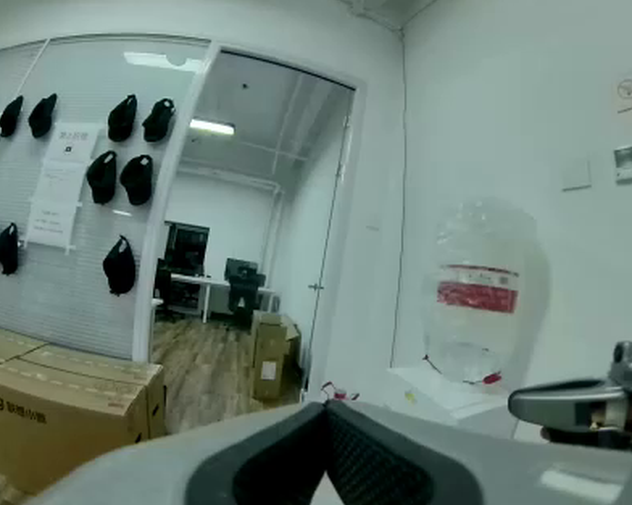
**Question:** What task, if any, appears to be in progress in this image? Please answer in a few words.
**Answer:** No clear task; gripper appears empty

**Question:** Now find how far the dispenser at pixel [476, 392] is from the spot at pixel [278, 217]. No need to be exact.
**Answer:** 4.8 m

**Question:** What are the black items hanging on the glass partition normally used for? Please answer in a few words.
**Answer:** Being worn on the head

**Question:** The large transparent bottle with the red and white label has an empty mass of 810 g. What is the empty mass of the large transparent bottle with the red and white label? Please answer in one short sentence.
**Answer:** The empty mass of the bottle is 810 g.

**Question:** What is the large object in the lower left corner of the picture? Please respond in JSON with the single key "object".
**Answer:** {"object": "cardboard box"}

